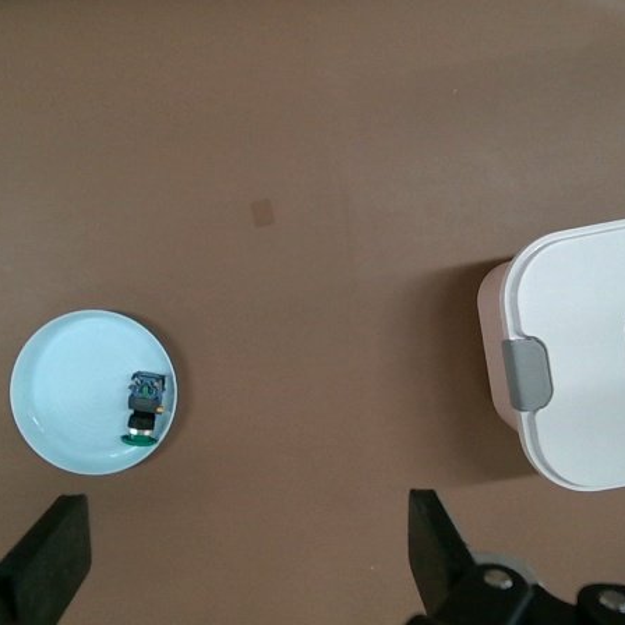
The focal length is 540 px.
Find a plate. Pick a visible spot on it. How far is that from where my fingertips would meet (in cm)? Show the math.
Where the fingertips would meet: pixel (252, 500), depth ≈ 16.4 cm
Plate: pixel (73, 373), depth ≈ 61.4 cm
Forward = object depth - fingertip depth = 61.4 - 16.4 = 45.0 cm
Right of the fingertips ≈ -23.2 cm
Down from the fingertips ≈ 2.5 cm
Distance = √(forward² + right² + down²) = √(45.0² + (-23.2)² + 2.5²) = 50.7 cm
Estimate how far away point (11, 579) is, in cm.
11.3
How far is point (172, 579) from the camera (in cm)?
62.5
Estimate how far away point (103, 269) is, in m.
0.62
